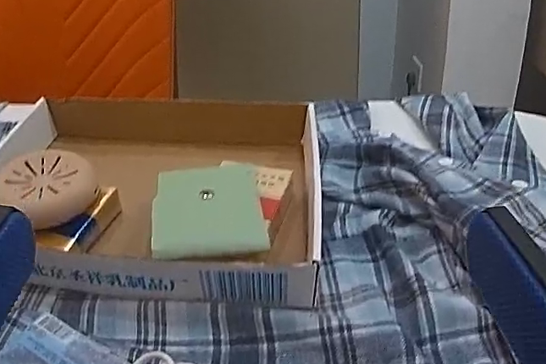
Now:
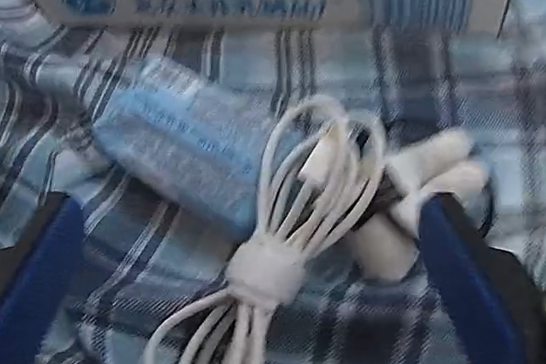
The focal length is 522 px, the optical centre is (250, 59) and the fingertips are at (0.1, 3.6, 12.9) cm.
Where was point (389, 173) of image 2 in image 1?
out of view
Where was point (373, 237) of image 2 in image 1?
out of view
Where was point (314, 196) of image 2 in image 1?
out of view
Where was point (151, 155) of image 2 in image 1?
out of view
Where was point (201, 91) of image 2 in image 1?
[77, 339]
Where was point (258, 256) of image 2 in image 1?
out of view
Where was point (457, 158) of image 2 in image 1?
out of view
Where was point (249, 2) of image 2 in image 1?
[117, 278]
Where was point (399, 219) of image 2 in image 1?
out of view
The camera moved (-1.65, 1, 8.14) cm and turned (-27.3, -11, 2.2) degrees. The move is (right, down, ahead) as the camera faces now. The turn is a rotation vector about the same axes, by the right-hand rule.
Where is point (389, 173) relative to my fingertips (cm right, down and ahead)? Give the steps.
Same point in image 1: out of view, so can't triangulate
Depth ≈ 16.3 cm
Right of the camera ≈ 4.5 cm
Down from the camera ≈ 3.7 cm
From the fingertips = (right, down, depth) − fingertips = (4.5, 3.7, 16.3) − (0.1, 3.6, 12.9) = (4.4, 0.1, 3.4) cm
Between the fingers? no
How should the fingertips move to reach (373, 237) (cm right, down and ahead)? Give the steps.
Same point in image 1: out of view, so can't triangulate
Depth ≈ 15.3 cm
Right of the camera ≈ 3.8 cm
Down from the camera ≈ 5.6 cm
From the fingertips = (right, down, depth) − fingertips = (3.8, 5.6, 15.3) − (0.1, 3.6, 12.9) = (3.7, 2.0, 2.4) cm
Between the fingers? no
